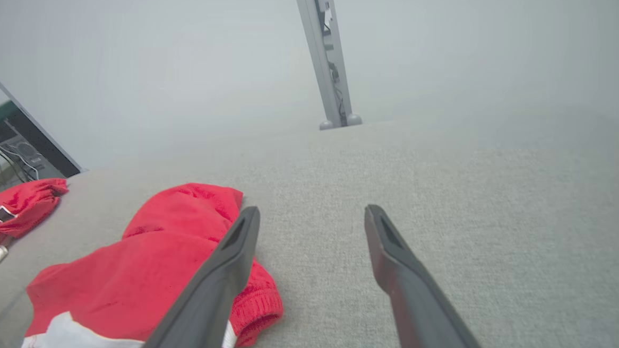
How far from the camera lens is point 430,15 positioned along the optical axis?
0.56 metres

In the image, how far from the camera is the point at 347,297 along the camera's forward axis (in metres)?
0.20

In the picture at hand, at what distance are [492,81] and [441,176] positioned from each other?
485 millimetres

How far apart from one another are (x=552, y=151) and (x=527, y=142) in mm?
25

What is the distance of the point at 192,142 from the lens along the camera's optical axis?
0.84 meters

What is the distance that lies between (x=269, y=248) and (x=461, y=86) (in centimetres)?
61.5

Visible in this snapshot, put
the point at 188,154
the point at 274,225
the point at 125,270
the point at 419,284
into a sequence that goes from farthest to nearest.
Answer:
the point at 188,154 > the point at 274,225 > the point at 125,270 > the point at 419,284

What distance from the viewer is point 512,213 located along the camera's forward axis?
0.724ft

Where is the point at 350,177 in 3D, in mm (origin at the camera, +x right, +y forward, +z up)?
(47, 310, -5)

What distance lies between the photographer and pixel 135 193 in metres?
0.42

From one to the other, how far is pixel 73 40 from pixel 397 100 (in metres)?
0.86

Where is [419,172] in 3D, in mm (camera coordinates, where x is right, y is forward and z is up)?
(121, 288, 1)

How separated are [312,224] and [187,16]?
0.62m

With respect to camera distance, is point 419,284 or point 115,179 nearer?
point 419,284

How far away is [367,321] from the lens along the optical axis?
7.09 inches

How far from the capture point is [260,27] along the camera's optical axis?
617mm

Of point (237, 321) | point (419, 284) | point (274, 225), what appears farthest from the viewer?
point (274, 225)

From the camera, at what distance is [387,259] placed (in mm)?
80

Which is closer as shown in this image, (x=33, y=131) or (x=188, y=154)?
(x=188, y=154)

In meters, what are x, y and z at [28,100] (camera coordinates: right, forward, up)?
(-0.917, 0.823, 0.243)

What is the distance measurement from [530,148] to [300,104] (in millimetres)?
534

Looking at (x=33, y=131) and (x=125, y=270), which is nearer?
(x=125, y=270)

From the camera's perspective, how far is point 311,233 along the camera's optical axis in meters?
0.25
